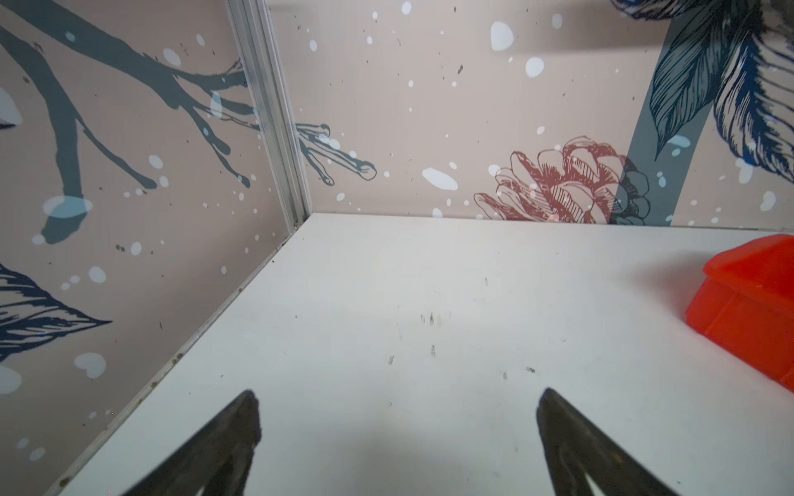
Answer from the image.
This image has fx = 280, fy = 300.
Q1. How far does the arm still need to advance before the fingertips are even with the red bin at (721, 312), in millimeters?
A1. 124

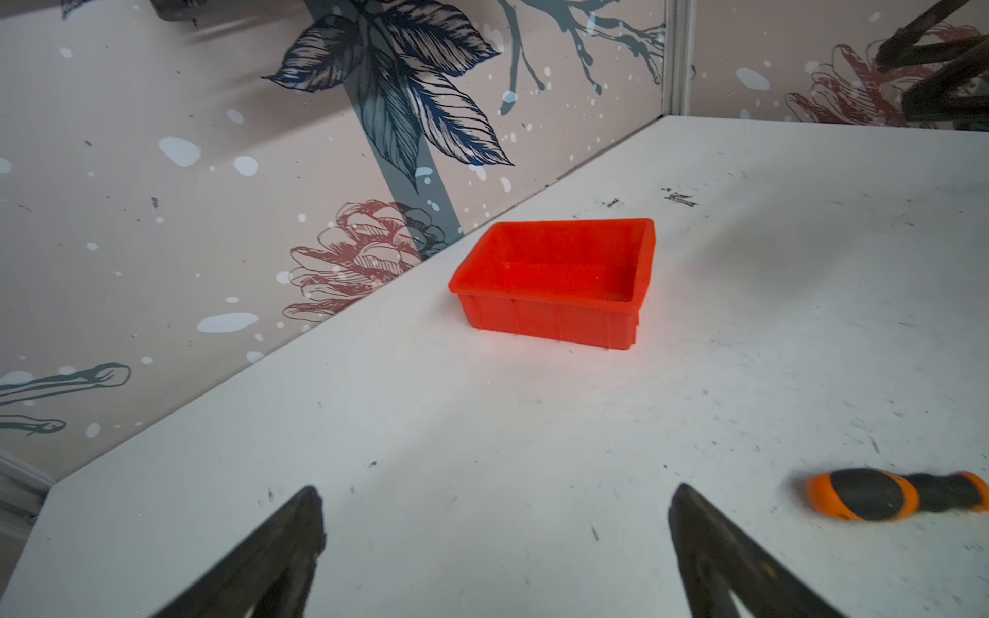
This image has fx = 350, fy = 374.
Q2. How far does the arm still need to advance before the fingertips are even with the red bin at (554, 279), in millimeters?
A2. 338

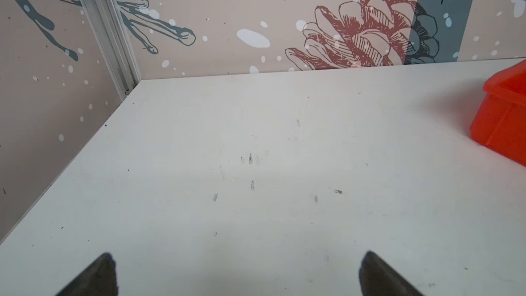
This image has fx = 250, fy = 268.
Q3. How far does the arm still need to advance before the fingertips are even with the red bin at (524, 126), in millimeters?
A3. 134

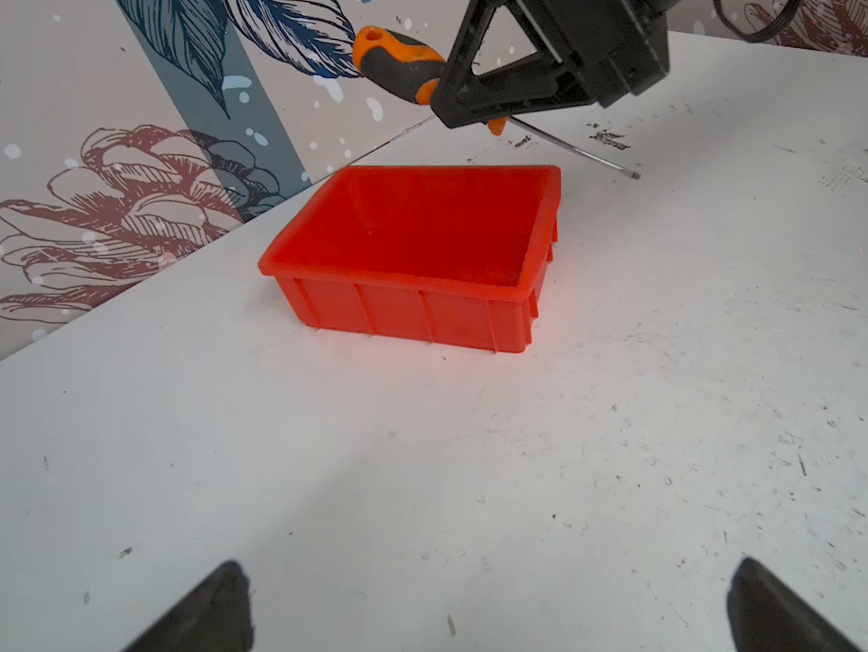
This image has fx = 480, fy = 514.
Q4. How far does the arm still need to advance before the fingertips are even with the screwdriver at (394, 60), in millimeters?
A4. 185

